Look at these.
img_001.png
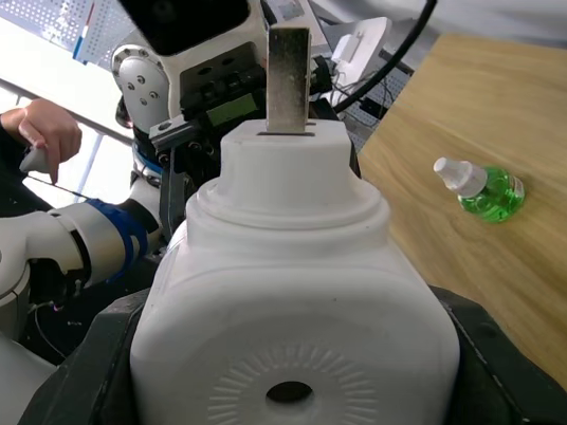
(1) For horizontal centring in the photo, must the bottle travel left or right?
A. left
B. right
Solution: A
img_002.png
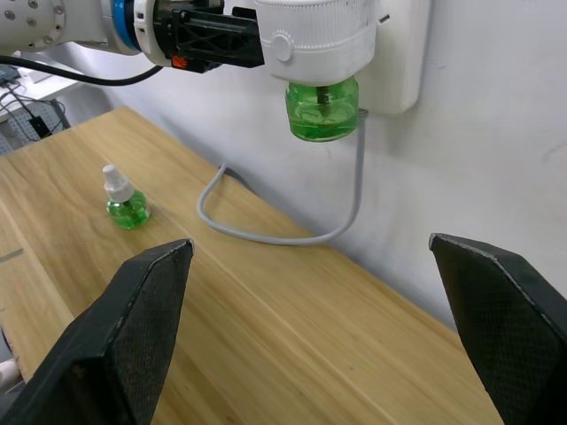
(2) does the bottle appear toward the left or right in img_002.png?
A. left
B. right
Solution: A
